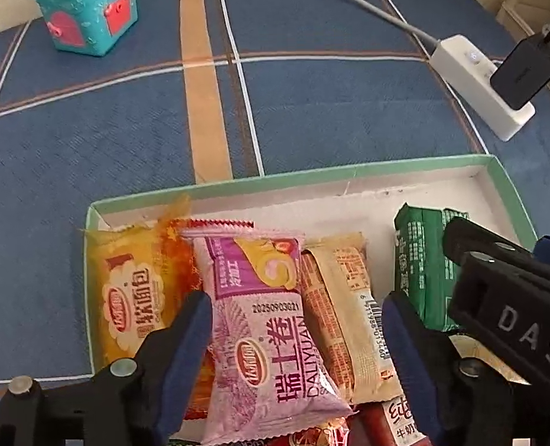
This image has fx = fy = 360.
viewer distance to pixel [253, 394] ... 12.6 centimetres
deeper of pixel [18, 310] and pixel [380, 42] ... pixel [380, 42]
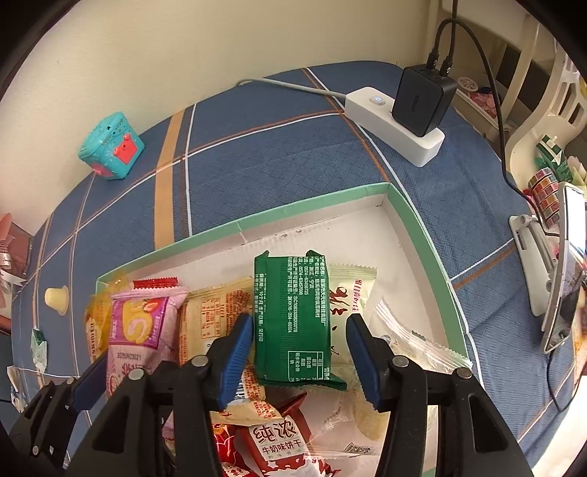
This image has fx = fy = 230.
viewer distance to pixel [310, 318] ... 11.2 centimetres
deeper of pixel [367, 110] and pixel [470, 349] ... pixel [367, 110]
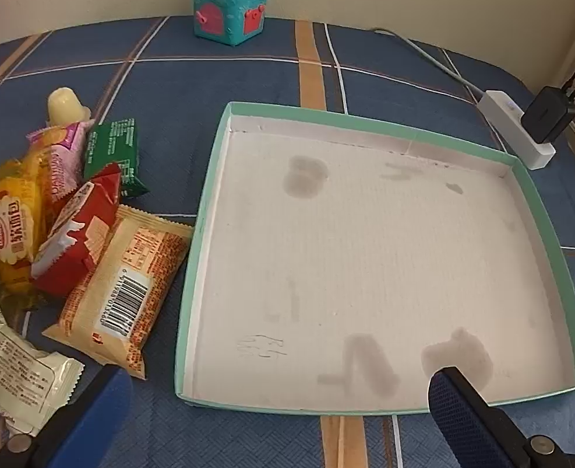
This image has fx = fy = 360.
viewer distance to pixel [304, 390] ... 19.1 centimetres
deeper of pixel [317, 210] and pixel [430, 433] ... pixel [317, 210]
